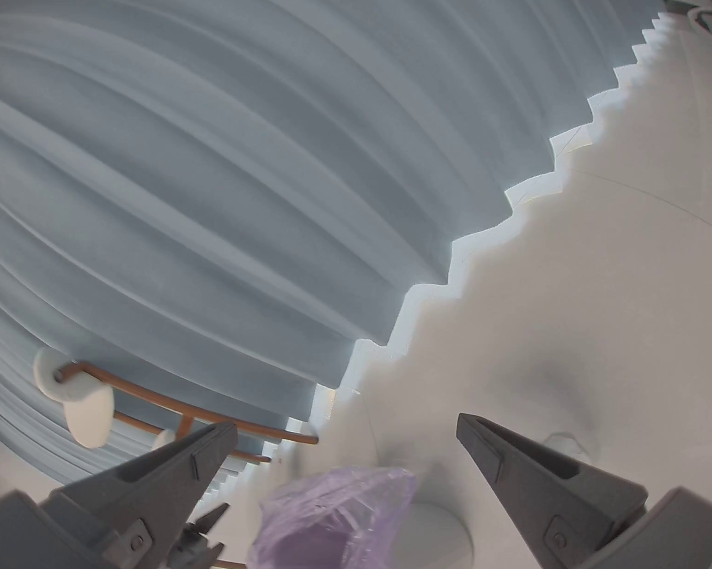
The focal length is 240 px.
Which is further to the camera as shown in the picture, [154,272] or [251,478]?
[251,478]

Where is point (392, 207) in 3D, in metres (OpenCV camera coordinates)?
(0.072, -0.149, 0.456)

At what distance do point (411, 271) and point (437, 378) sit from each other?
10.03 inches

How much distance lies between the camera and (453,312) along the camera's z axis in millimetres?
513

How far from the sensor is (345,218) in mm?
472

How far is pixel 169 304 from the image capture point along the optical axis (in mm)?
424

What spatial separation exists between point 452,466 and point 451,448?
3.2 cm

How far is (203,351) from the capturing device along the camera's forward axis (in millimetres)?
547

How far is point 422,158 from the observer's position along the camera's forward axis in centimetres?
42.3

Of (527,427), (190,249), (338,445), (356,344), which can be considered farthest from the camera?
(356,344)

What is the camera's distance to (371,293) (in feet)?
1.896

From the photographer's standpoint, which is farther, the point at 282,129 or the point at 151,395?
the point at 151,395

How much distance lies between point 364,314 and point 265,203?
12.67 inches

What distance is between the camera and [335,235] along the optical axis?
1.706ft

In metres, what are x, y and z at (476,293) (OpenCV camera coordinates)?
(0.259, 0.016, 0.485)

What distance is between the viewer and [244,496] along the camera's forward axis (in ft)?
2.369

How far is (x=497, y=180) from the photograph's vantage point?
18.41 inches

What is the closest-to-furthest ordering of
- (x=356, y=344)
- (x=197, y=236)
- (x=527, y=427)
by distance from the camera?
(x=527, y=427)
(x=197, y=236)
(x=356, y=344)

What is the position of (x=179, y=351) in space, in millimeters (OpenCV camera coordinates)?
(-458, 164, 510)

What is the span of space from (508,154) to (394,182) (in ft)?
0.817

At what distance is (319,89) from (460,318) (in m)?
0.510

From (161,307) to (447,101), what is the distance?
2.202ft

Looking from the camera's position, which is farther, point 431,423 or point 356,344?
point 356,344
